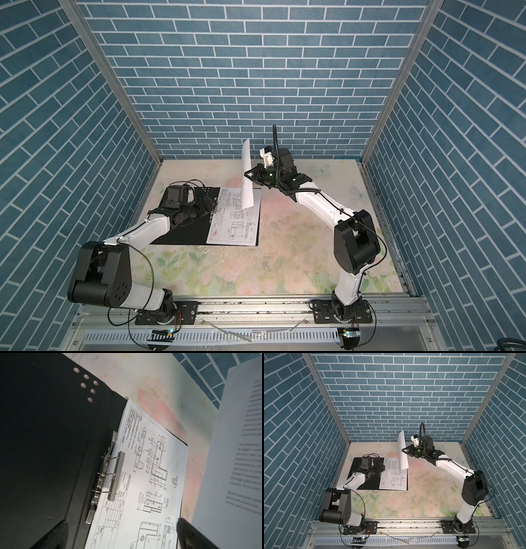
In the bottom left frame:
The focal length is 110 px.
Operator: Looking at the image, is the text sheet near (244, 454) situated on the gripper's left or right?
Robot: right
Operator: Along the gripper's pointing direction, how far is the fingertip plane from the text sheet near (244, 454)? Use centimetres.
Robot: 7.8
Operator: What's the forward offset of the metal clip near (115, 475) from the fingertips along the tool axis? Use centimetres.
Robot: 7.4
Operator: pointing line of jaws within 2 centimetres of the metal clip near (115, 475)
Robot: yes
